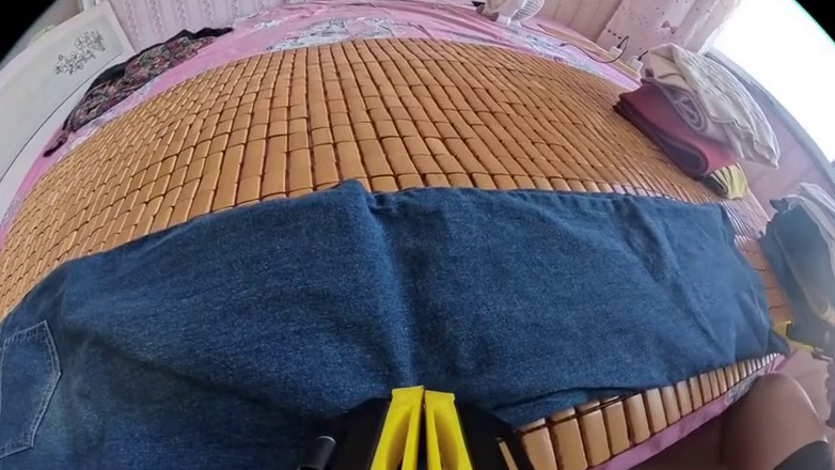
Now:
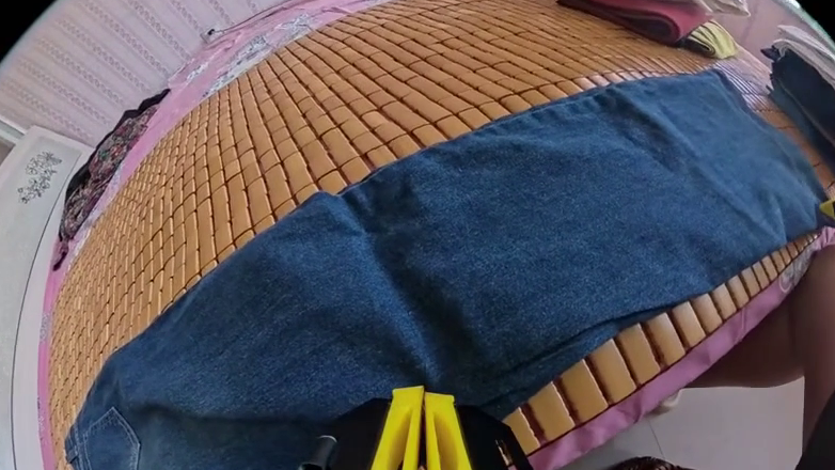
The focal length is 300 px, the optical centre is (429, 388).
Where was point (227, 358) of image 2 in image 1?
[196, 306]
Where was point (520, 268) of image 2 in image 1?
[518, 323]
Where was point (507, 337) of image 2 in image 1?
[495, 380]
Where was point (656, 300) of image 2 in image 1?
[623, 382]
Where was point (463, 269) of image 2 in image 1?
[469, 306]
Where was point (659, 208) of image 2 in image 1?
[638, 310]
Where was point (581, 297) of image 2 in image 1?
[563, 364]
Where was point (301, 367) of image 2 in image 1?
[281, 345]
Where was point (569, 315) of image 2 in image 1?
[550, 377]
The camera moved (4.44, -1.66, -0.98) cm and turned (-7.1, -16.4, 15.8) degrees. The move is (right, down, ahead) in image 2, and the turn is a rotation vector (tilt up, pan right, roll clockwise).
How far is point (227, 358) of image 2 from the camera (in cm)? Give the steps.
Same point in image 1: (196, 306)
Lens distortion: too large to triangulate
Depth by eye ≈ 22.5 cm
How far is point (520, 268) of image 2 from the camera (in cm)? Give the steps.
Same point in image 1: (518, 323)
Lens distortion: small
With the camera's turn undone = (518, 323) rotated by (7.1, 16.4, -15.8) degrees = (597, 232)
Shift in x = 597 − 520 = 77 px
Pixels from centre = 597 − 429 = 168 px
Depth = (focal length × move right − pixels from centre × move ahead) / shift = (300 × 4.44 − 168 × (-0.98)) / 77 = (1332 − (-164.64)) / 77 = 1496.64 / 77 = 19.4 cm
